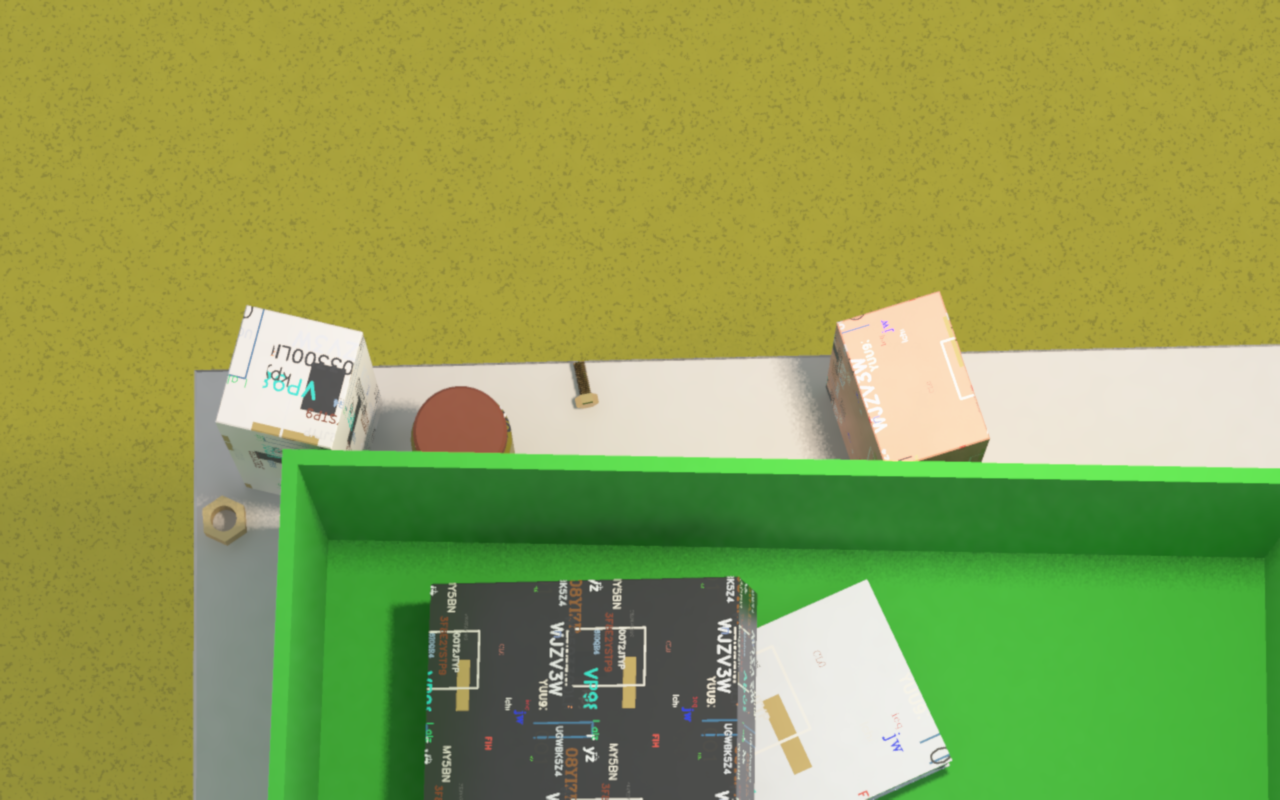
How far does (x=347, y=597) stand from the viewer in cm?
247.2

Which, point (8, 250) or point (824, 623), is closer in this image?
point (824, 623)

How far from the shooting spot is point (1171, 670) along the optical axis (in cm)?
245.9

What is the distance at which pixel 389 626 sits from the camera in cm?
246.8

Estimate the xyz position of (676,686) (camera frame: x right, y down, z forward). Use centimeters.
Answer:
(2.2, 17.0, 237.0)

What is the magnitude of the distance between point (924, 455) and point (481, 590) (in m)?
0.288

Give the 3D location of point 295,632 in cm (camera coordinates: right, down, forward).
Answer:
(-19.7, 13.3, 227.6)

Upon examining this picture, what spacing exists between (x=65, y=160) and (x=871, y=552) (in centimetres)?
127.8

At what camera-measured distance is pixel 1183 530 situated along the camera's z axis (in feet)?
7.868

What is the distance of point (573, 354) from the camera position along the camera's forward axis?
3489 mm

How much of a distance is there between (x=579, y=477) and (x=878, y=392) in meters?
0.188

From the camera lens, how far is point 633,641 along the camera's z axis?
2.383 metres

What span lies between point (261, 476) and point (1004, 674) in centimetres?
47.4

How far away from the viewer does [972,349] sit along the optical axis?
3488 mm

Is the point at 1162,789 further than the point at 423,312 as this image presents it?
No

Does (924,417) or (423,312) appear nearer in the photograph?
(924,417)

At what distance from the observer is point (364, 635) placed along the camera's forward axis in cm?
246.6

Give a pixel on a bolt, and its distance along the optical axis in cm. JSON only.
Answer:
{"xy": [584, 387], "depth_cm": 249.6}

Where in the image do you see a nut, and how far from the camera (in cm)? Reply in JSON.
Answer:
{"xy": [215, 509], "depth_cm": 247.6}
